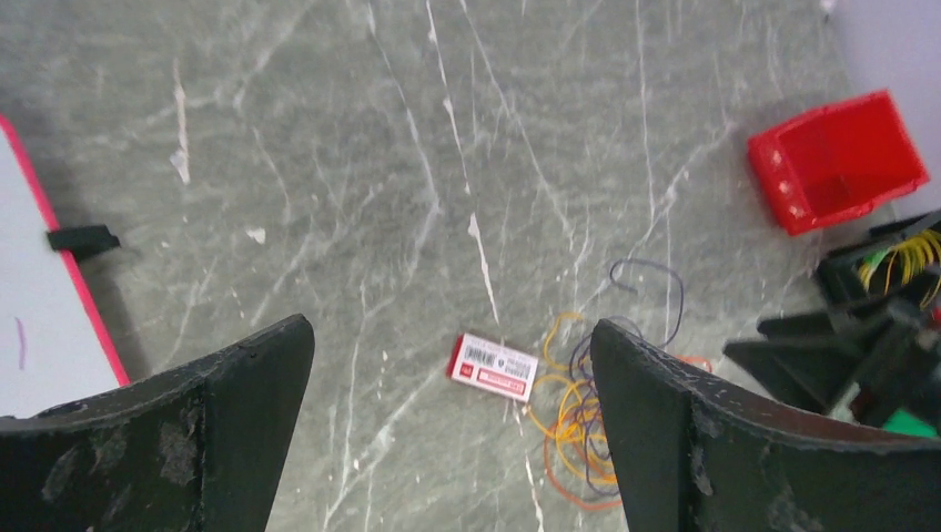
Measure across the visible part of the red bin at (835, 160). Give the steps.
Physical span ≈ 18.3 cm
Edges: (765, 195), (905, 131)
Apparent span = sqrt((905 - 765)^2 + (195 - 131)^2) = 154 px
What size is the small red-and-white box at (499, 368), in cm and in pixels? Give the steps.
Physical span ≈ 7.2 cm
Edges: (453, 354), (533, 380)
Apparent span = sqrt((533 - 453)^2 + (380 - 354)^2) = 84 px
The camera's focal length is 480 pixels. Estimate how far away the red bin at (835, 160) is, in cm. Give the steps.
Distance = focal length * physical span / apparent span = 480 * 18.3 / 154 = 57.0 cm
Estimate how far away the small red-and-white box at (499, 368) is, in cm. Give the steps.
Distance = focal length * physical span / apparent span = 480 * 7.2 / 84 = 41.1 cm
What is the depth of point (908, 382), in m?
0.277
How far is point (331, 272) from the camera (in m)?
0.382
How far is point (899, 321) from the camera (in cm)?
26.3
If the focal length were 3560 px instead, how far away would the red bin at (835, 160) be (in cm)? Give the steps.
Distance = focal length * physical span / apparent span = 3560 * 18.3 / 154 = 423.0 cm
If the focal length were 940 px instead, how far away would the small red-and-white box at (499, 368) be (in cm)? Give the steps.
Distance = focal length * physical span / apparent span = 940 * 7.2 / 84 = 80.6 cm
